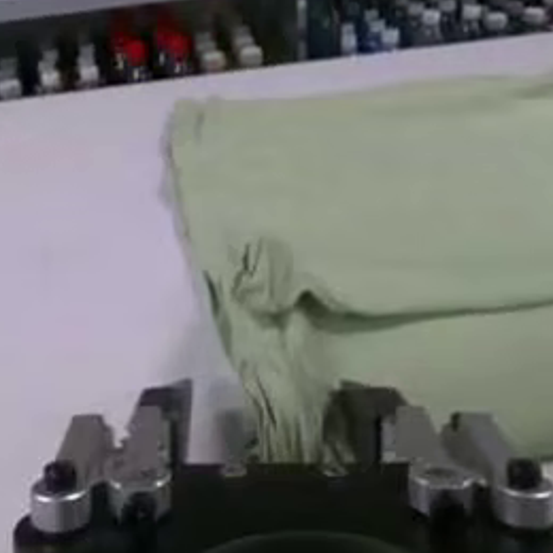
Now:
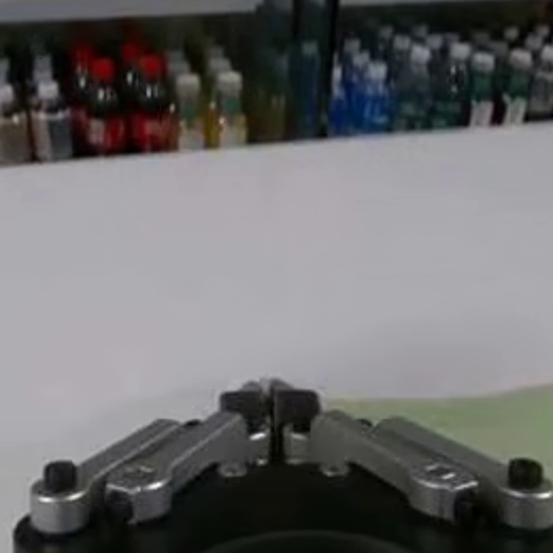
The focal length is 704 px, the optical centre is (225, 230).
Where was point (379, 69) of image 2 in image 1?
[392, 33]
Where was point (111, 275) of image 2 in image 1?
[64, 158]
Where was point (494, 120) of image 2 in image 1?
hidden
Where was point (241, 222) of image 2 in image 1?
[165, 124]
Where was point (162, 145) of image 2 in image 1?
hidden
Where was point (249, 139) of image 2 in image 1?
hidden
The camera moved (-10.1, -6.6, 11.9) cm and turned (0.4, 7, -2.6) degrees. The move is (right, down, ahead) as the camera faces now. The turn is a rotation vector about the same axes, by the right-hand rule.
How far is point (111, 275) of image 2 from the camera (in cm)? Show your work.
Same point in image 1: (64, 158)
Lens distortion: small
Without the rotation = (64, 158) rotated by (-0.4, -7, 2.6) degrees = (-26, 151)
Parallax in x = -26 - 111 = -137 px
Pixels from centre = -26 - 225 = -251 px
Depth = (focal length * move right - pixels from centre * move ahead) / parallax = (704 * (-10.1) - (-251) * 11.9) / (-137) = (-7110.4 - (-2986.9)) / (-137) = -4123.5 / (-137) = 30.1 cm
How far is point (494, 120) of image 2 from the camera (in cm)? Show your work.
Same point in image 1: hidden, so can't triangulate
Depth by eye: about 135.3 cm
